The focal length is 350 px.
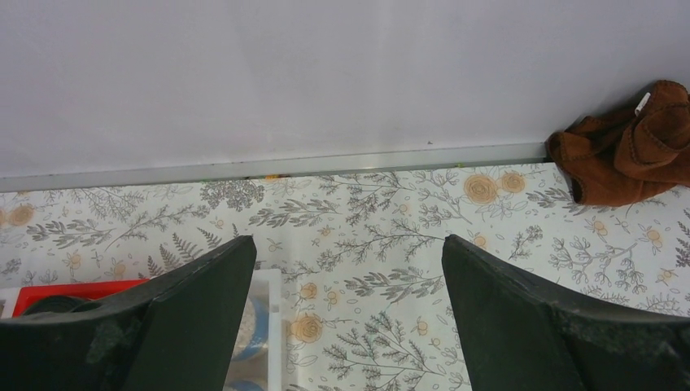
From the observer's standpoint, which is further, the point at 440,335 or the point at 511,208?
the point at 511,208

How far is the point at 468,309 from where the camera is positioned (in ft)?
0.38

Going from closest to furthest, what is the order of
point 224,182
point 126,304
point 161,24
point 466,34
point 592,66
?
point 126,304 → point 161,24 → point 466,34 → point 592,66 → point 224,182

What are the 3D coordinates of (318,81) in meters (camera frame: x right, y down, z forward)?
(-0.028, -0.112, 0.335)

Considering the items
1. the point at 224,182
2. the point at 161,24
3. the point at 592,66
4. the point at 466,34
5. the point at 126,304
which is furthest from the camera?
the point at 224,182

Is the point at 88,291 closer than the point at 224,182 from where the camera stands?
Yes

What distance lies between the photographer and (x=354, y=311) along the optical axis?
1.238ft

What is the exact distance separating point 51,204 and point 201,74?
301 mm

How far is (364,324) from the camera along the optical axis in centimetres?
37.2

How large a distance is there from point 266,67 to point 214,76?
0.164 ft

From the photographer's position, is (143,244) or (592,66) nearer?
(592,66)

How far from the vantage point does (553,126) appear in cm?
43.0

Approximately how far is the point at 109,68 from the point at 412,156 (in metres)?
0.34

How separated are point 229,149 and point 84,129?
153mm

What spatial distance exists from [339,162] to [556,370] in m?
0.40

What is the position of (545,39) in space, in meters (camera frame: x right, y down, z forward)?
(0.170, -0.138, 0.300)

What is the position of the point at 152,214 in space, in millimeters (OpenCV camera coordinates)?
(-242, 19, 432)

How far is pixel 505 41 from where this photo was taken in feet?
0.99

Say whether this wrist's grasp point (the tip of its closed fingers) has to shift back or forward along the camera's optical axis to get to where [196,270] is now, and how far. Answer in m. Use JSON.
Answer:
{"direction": "back", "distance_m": 0.048}

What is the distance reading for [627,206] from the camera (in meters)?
0.41

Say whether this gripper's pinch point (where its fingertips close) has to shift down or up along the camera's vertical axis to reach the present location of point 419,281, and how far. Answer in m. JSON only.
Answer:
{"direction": "down", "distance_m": 0.072}

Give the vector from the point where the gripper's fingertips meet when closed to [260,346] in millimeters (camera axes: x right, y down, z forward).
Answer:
(-75, 109, 153)

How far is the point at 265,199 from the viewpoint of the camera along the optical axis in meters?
0.43

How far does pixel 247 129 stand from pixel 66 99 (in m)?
0.17

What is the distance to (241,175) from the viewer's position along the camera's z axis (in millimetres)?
461

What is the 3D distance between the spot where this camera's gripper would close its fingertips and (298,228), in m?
0.27

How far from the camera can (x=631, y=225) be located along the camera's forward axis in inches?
15.73
